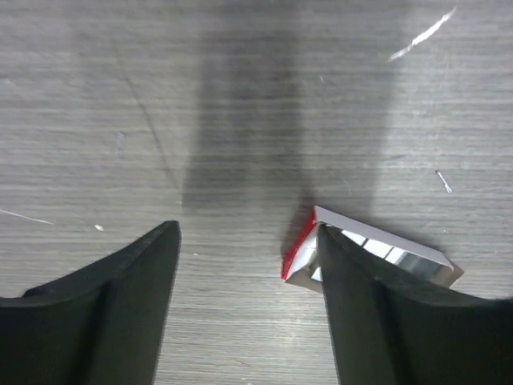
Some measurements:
Is the red-and-white cardboard box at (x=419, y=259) rightward of where the gripper currently is? (Y/N)
Y
